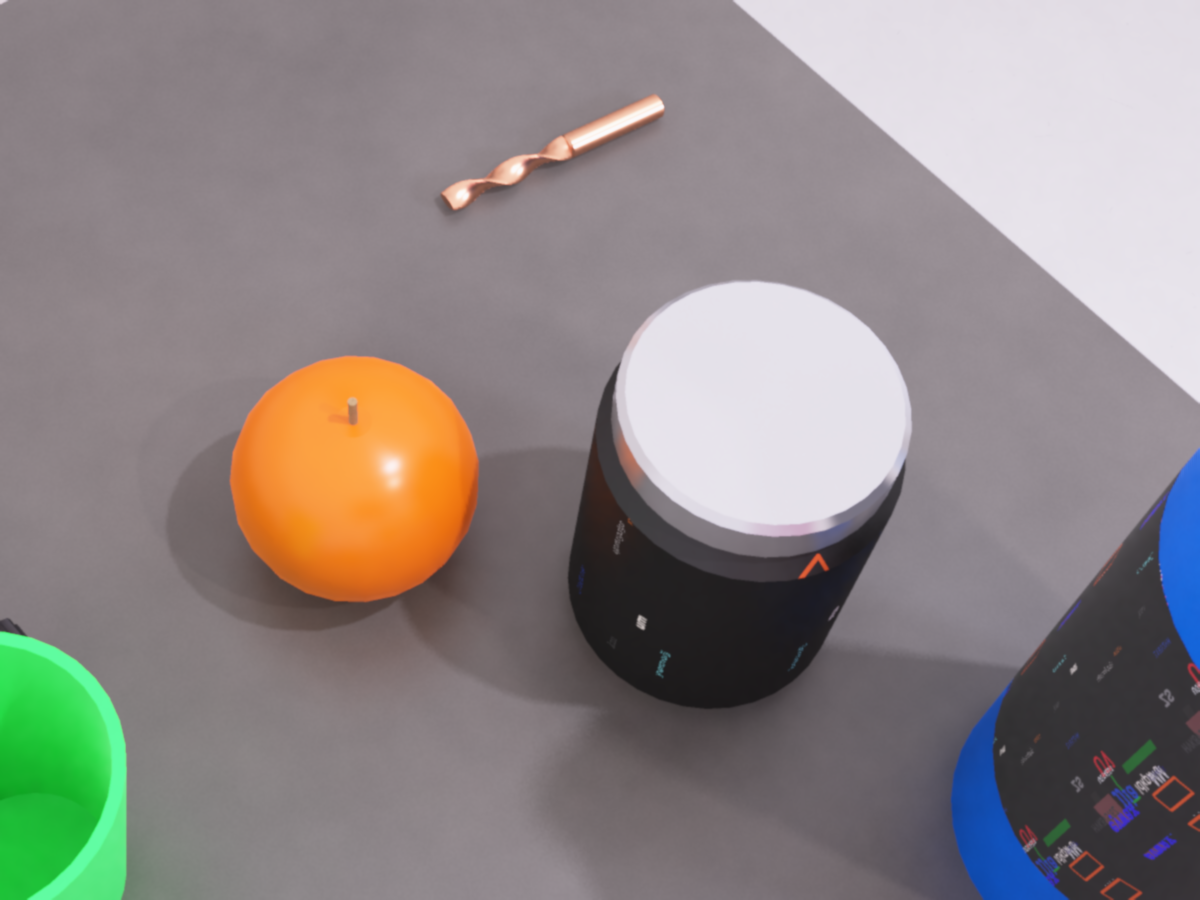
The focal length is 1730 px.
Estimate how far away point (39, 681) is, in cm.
41.0
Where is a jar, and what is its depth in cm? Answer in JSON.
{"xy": [734, 490], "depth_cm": 40.4}
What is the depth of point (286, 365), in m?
0.537
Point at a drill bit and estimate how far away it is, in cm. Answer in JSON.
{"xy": [558, 150], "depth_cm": 58.2}
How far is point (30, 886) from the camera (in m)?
0.447
